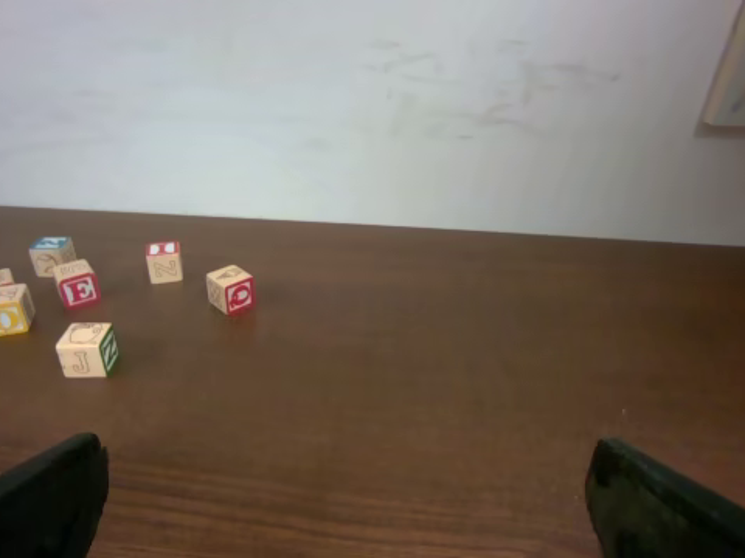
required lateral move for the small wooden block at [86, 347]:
left
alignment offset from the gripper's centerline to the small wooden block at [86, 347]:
18.5 cm left and 12.2 cm down
